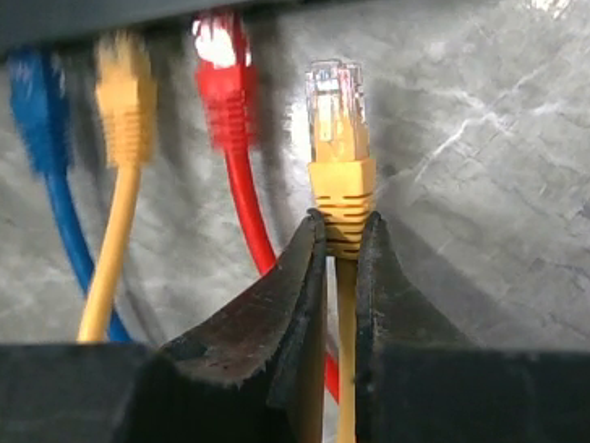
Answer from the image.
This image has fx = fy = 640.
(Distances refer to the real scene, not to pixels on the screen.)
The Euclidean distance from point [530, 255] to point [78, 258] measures 4.9 inches.
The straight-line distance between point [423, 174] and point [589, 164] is 1.6 inches.
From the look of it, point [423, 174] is 6.3 inches from the camera.
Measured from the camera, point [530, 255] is 6.0 inches away.
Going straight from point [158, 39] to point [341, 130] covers 2.8 inches.
